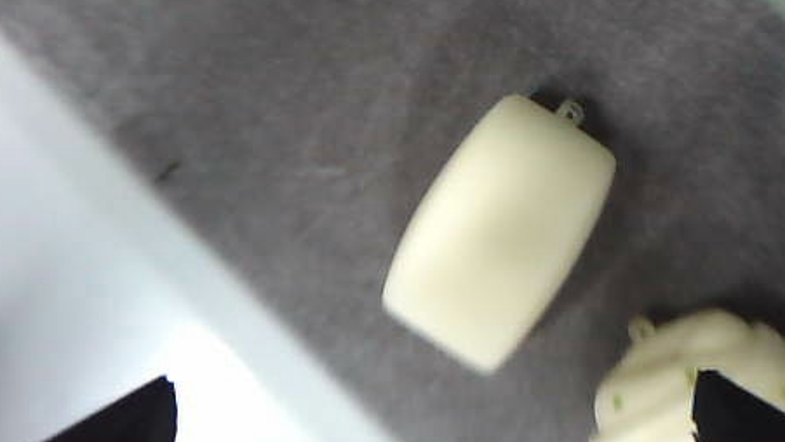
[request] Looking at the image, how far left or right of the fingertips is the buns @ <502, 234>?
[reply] Right: 1.4 centimetres.
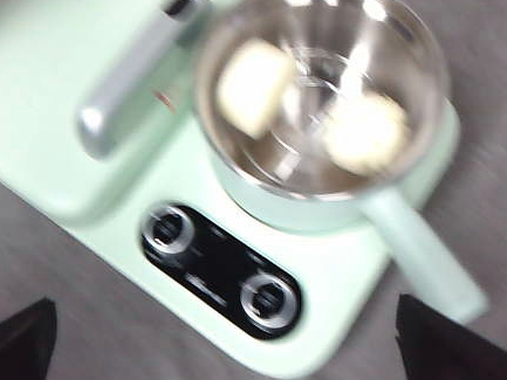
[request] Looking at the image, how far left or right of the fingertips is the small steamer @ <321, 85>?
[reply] Right: 6.7 centimetres.
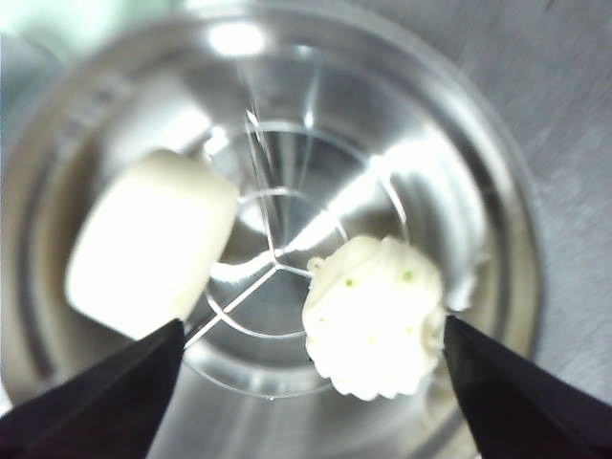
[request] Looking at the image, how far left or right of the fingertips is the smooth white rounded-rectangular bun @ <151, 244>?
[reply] Left: 4.8 centimetres.
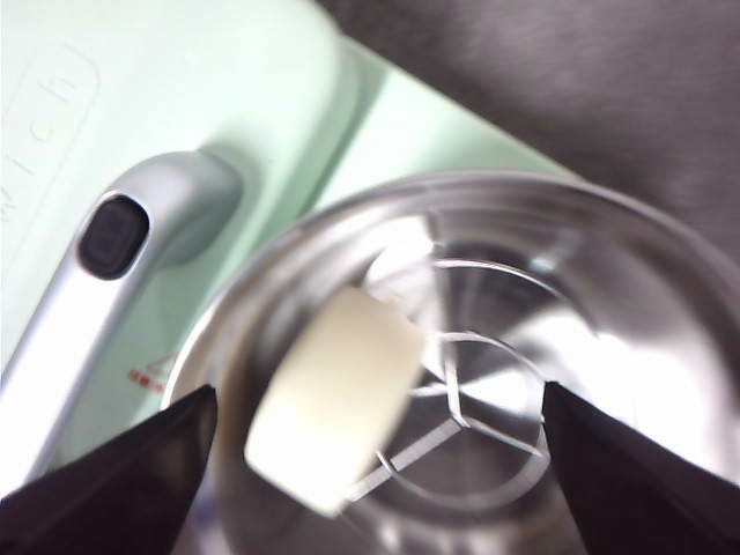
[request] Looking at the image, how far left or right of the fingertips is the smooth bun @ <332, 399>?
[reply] Left: 1.3 centimetres.
